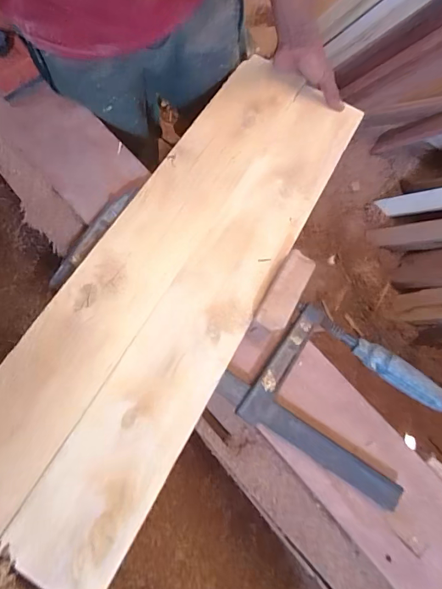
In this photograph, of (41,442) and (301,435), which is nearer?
(41,442)

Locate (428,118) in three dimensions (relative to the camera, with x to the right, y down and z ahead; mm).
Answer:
(739, -639, 1418)

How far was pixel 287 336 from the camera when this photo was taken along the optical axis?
0.517 m

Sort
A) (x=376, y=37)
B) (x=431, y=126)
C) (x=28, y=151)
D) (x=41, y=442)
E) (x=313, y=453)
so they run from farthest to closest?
(x=431, y=126), (x=376, y=37), (x=28, y=151), (x=313, y=453), (x=41, y=442)

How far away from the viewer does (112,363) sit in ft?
1.486

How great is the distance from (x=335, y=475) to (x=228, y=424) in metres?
0.151

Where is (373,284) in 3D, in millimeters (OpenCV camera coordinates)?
(467, -41, 1283)

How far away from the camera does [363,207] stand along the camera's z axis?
4.608ft

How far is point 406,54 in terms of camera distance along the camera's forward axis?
3.641ft

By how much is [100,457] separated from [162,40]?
0.536 metres

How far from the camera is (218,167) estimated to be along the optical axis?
1.843 ft

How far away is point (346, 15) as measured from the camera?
1.081 metres

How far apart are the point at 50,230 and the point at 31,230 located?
0.196 meters

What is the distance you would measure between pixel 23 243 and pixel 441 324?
1.091m

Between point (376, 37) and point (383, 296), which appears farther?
point (383, 296)

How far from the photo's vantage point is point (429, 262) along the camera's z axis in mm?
1224

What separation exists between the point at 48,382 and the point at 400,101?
1581 mm

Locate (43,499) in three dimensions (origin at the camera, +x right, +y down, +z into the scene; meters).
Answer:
(-0.179, 0.201, 0.402)

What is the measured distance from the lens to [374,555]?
50.7 centimetres

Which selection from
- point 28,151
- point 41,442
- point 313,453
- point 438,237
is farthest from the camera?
point 438,237

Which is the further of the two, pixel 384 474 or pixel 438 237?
pixel 438 237

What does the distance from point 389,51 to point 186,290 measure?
1074 mm

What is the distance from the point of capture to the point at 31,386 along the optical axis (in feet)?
1.404
